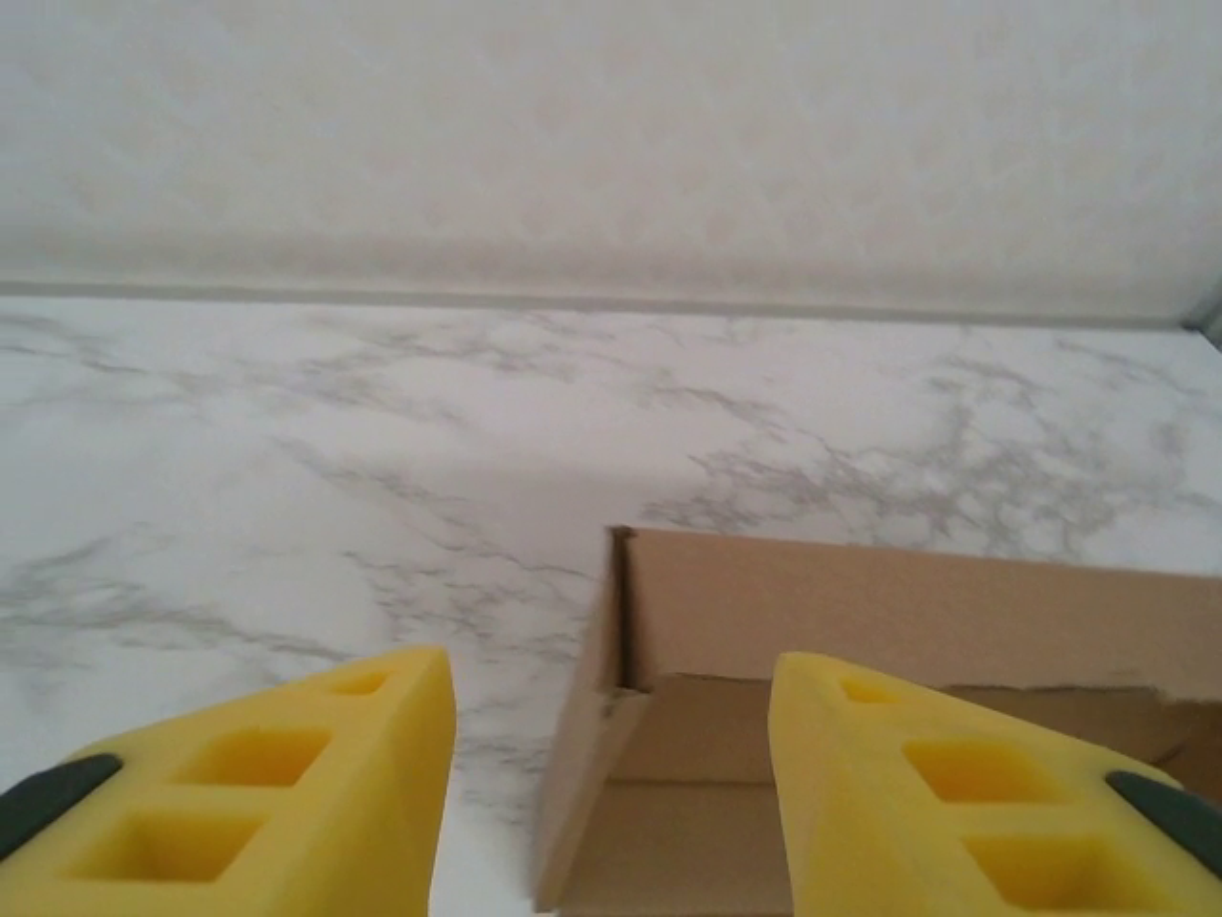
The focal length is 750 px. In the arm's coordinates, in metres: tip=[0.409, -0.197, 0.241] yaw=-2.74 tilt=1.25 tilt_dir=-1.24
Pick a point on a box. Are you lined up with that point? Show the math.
Box: at (659, 826)
Spot straight below the gripper: below the picture
Gap right in the picture ≈ 0.067 m
Gap up in the picture ≈ 0.048 m
Picture right, in the arm's axes = (cos(yaw), sin(yaw)) = (cos(-2.74), sin(-2.74)) = (-0.920, -0.391)
Picture up, in the arm's axes = (-sin(yaw), cos(yaw)) = (0.391, -0.920)
Move = gap right * picture right + gap up * picture up = 0.067 * (-0.920, -0.391) + 0.048 * (0.391, -0.920) = (-0.043, -0.070) m
Target = tip + move = (0.409, -0.197) + (-0.043, -0.070) = (0.366, -0.267) m
Distance to move = sqrt((-0.043)^2 + (-0.070)^2) = 0.082 m
Lined up (within 0.02 m)? 0.082 >= 0.02, so no
